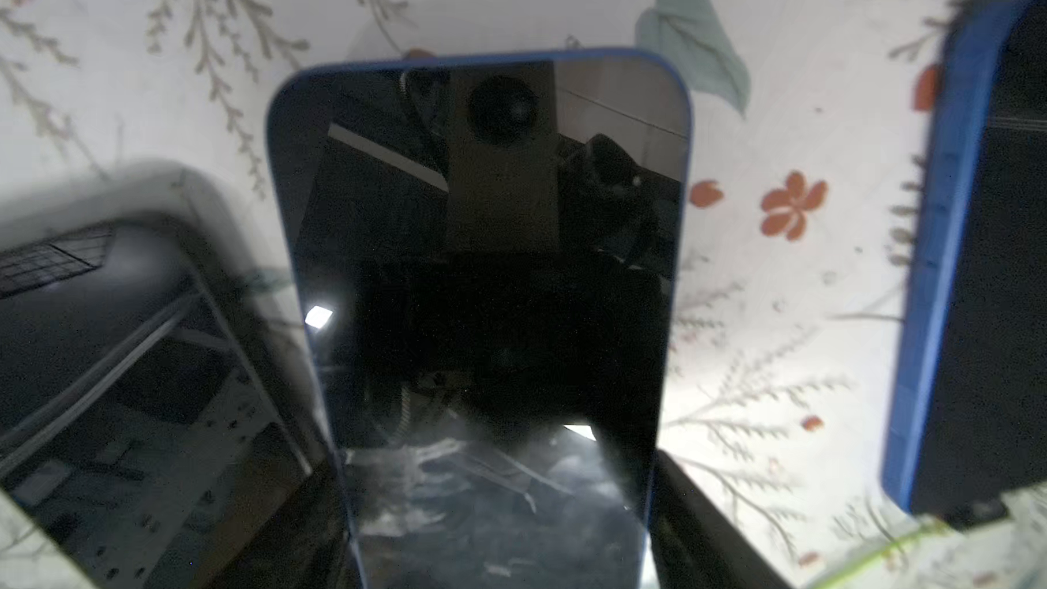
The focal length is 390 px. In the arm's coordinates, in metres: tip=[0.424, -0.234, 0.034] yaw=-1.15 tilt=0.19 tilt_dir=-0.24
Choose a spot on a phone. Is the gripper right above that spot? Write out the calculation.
Phone: pixel (437, 278)
Going straight down, the gripper lands at: (492, 470)
Error right in the picture ≈ -0.012 m
Error up in the picture ≈ 0.050 m
Picture right, in the arm's axes = (cos(yaw), sin(yaw)) = (cos(-1.15), sin(-1.15)) = (0.408, -0.913)
Picture up, in the arm's axes = (-sin(yaw), cos(yaw)) = (0.913, 0.408)
Move = error right × picture right + error up × picture up = -0.012 × (0.408, -0.913) + 0.050 × (0.913, 0.408) = (0.041, 0.031) m
New position = tip + move = (0.424, -0.234) + (0.041, 0.031) = (0.465, -0.203) m
Distance to move = √(0.041² + 0.031²) = 0.051 m
Lined up (within 0.02 m)? 0.051 ≥ 0.02, so no
